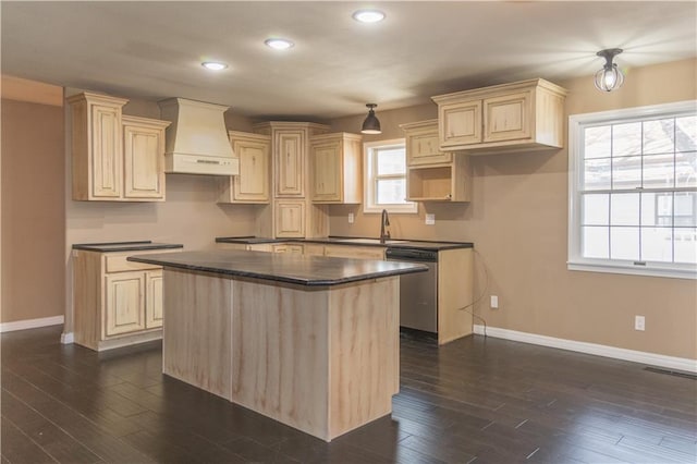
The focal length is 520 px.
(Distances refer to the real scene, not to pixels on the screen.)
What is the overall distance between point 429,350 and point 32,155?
15.6 ft

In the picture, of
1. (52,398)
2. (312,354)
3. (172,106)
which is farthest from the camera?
(172,106)

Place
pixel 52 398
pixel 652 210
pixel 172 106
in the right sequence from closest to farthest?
pixel 52 398, pixel 652 210, pixel 172 106

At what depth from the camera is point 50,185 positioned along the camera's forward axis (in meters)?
5.91

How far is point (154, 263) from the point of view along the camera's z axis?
364 centimetres

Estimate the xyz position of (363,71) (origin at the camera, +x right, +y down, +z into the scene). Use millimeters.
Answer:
(126, -1376, 4465)

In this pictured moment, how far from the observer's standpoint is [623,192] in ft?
14.7

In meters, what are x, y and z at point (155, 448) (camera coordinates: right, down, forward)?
(-1.01, 1.13, 2.72)

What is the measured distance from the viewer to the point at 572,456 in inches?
104

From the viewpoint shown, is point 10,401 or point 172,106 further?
point 172,106

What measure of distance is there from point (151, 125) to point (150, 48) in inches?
63.0

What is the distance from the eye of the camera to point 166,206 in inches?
229

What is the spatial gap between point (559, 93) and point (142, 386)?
418cm

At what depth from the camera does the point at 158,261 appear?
3615mm

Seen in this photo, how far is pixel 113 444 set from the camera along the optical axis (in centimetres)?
277

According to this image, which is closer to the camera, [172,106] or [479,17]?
[479,17]

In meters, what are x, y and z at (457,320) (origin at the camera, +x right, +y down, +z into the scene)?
(1.09, 0.89, 5.21)

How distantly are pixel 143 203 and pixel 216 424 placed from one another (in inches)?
128

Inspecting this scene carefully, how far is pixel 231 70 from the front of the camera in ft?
14.5

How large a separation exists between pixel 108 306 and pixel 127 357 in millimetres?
547

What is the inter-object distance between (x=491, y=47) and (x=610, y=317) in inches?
99.8

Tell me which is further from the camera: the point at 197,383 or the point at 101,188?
the point at 101,188

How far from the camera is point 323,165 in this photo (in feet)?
21.2
